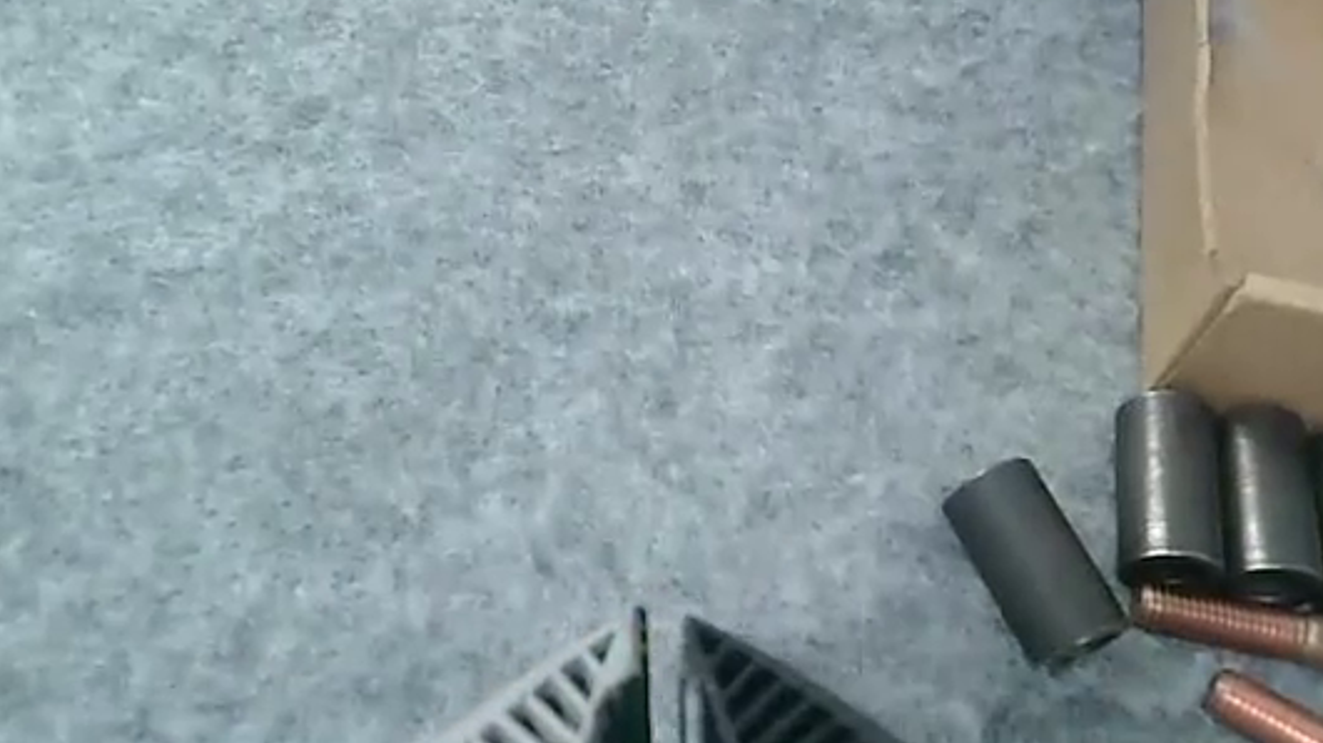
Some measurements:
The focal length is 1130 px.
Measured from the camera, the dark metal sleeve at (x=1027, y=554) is 6.9 inches away.
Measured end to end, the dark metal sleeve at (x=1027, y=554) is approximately 1.2 inches.
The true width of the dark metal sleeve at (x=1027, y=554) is 0.6 inches.
